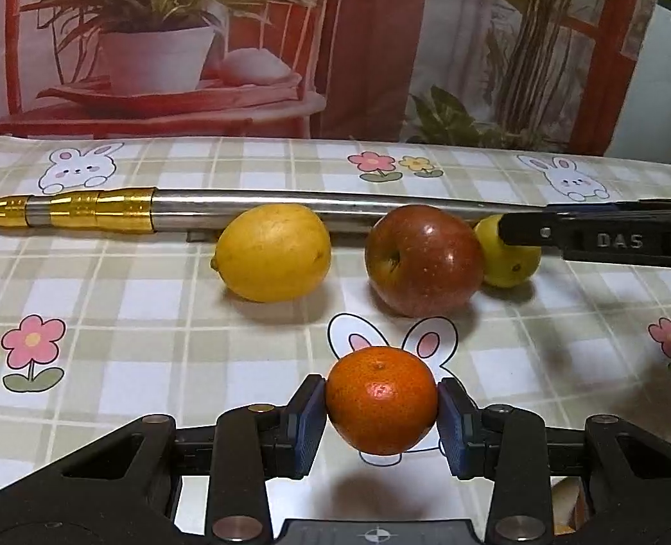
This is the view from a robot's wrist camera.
The camera depth at the surface at 670,135 is 94 cm.
Relative to the camera, the tangerine at 381,398 sits at a depth of 13 cm.
The Euclidean distance from the surface at 645,352 to the tangerine at 381,398 measures 24 cm.
Relative to the camera, the surface at 318,286 sits at a depth of 26 cm.
